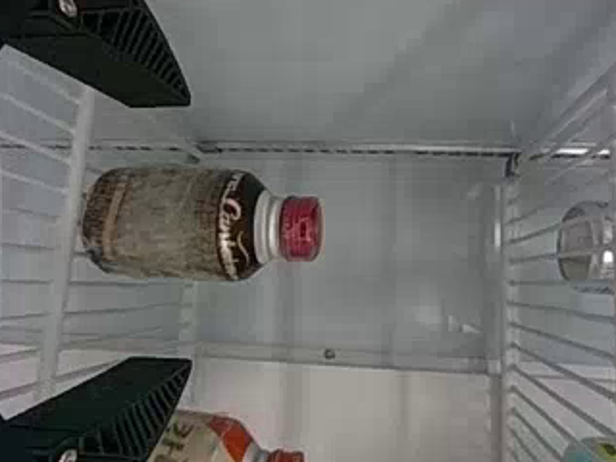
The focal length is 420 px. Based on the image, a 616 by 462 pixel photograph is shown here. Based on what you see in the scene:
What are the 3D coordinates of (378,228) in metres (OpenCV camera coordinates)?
(0.066, -0.003, 0.383)

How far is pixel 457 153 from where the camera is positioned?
0.350m

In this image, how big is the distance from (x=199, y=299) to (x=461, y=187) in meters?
0.263

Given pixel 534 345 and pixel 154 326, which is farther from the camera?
pixel 154 326

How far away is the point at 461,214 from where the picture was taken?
0.370 metres

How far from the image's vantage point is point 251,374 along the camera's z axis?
0.373 metres

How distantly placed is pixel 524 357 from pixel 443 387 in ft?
0.243

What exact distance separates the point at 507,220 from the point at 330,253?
159mm

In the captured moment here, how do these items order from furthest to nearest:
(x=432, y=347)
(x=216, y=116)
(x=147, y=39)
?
(x=432, y=347) → (x=216, y=116) → (x=147, y=39)

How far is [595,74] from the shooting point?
0.212m

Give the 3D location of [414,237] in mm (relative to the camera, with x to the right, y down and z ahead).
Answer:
(98, 6, 376)

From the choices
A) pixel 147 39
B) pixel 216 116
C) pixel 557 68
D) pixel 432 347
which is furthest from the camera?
pixel 432 347

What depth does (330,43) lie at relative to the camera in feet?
0.690

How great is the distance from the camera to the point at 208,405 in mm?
376

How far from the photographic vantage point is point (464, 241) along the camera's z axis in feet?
1.207

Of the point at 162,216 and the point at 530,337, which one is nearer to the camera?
the point at 162,216

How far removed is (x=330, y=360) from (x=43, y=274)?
11.35 inches

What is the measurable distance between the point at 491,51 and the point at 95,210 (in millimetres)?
228

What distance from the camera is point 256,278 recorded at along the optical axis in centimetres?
39.7

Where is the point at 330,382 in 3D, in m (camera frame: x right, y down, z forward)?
(0.020, 0.131, 0.361)

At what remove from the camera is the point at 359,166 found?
1.279ft

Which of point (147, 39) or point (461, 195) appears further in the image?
point (461, 195)

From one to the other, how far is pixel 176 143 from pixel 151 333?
0.171m
